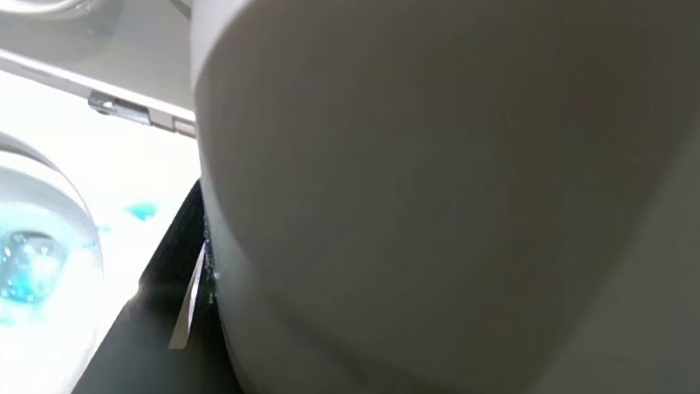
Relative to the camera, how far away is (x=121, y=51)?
38.2 centimetres

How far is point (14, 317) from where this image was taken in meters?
0.581

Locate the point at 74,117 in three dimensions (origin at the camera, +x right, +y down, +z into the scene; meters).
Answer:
(-0.237, -0.069, 0.462)

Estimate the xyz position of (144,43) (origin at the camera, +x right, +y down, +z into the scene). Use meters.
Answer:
(-0.138, -0.103, 0.368)

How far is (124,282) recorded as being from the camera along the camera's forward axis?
446mm

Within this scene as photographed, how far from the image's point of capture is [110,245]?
1.476 ft

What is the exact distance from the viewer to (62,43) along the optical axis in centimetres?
38.9

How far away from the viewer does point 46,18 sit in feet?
1.172

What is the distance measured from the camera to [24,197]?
0.556 meters

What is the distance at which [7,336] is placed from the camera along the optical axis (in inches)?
22.41

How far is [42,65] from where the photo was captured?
16.63 inches

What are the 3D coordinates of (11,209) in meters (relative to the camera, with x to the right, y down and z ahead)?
(-0.369, 0.013, 0.575)
